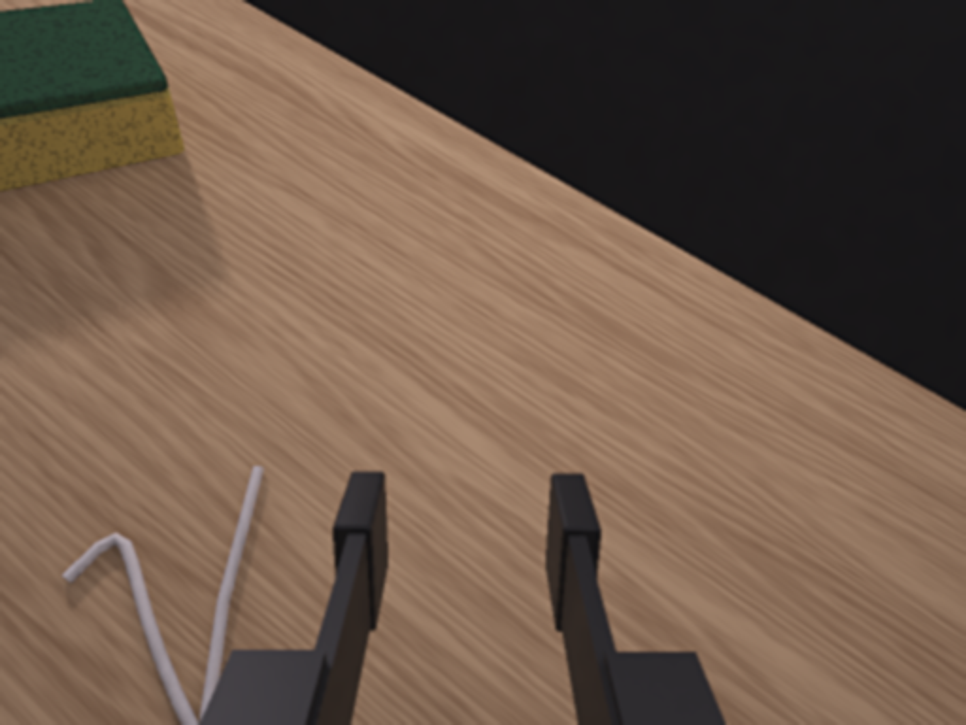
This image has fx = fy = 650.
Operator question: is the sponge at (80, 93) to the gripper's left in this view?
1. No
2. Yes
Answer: 2.
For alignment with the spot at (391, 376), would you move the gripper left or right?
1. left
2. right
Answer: 1.
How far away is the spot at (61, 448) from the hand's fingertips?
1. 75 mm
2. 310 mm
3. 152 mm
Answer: 3.
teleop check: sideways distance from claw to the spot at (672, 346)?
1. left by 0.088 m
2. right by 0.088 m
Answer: 2.
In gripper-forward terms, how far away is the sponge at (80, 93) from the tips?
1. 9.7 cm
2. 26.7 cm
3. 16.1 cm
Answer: 3.
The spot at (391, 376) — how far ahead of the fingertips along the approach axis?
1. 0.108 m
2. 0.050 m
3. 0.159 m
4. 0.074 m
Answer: 1.
